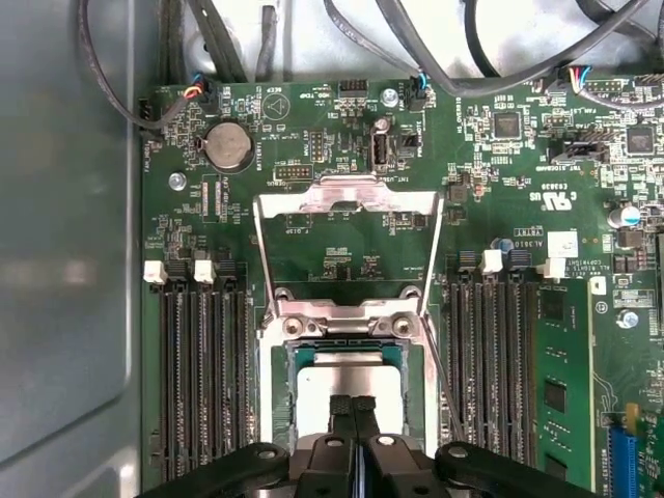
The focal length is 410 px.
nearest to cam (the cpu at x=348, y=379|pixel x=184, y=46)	cpu at x=348, y=379
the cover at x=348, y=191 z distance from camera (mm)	164
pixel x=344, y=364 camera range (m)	0.17
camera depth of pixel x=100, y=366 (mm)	153
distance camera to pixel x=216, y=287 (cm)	17
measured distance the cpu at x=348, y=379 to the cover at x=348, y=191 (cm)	8
